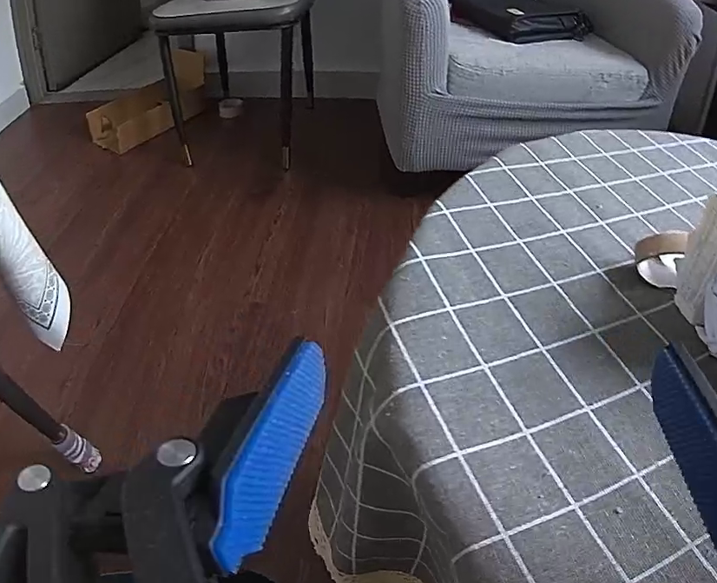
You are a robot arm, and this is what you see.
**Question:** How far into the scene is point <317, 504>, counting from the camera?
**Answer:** The camera is separated from point <317, 504> by 38 centimeters.

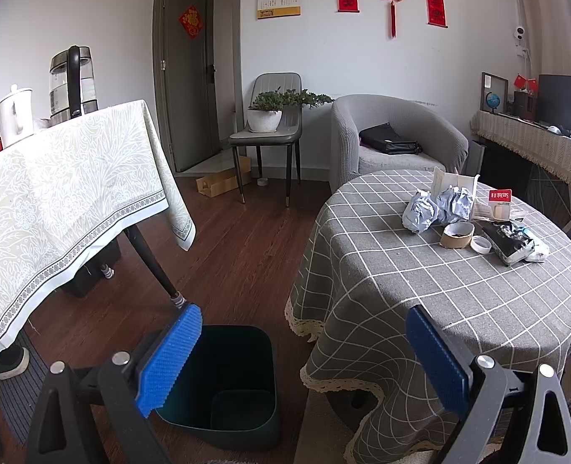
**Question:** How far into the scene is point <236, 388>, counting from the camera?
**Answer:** The camera is separated from point <236, 388> by 61 centimeters.

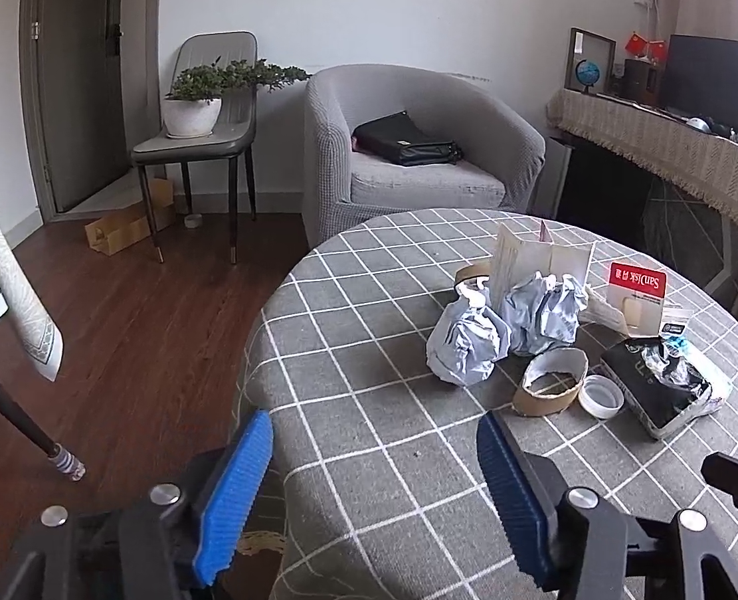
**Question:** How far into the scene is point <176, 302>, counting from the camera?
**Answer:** The camera is separated from point <176, 302> by 117 centimeters.

